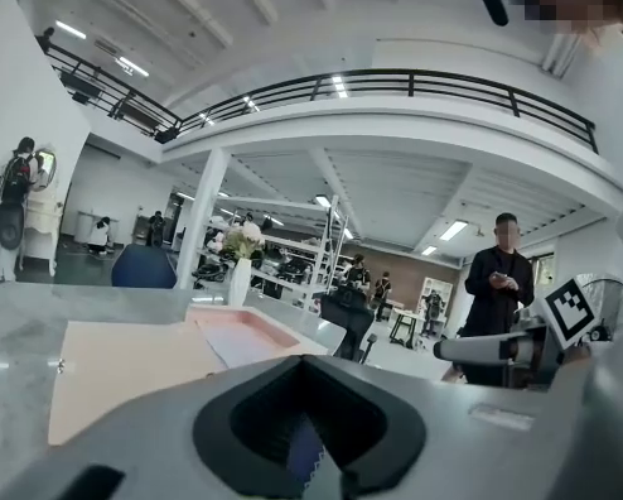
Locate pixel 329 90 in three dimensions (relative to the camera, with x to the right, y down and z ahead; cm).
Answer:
(29.7, -230.4, 232.0)

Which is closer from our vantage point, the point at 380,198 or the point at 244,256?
the point at 244,256

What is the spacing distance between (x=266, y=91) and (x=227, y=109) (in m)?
0.962

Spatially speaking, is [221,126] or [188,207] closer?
[221,126]

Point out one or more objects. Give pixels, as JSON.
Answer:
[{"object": "file", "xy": [129, 366]}]

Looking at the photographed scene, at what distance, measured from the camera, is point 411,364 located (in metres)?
2.811

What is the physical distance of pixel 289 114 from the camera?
2.084 m

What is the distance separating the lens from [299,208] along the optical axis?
7.028 feet

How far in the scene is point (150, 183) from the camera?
3927 millimetres

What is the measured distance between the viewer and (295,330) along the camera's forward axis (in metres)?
0.691

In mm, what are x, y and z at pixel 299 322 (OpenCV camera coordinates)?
(-50, 321, 801)

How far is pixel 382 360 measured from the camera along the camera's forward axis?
2.760 metres

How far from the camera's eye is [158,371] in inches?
9.19

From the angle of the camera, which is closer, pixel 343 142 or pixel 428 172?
pixel 343 142

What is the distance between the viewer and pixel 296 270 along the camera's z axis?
6.644 feet

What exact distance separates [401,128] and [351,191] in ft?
7.250

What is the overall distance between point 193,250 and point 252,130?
1.960m

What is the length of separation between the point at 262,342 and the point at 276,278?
1.490 metres
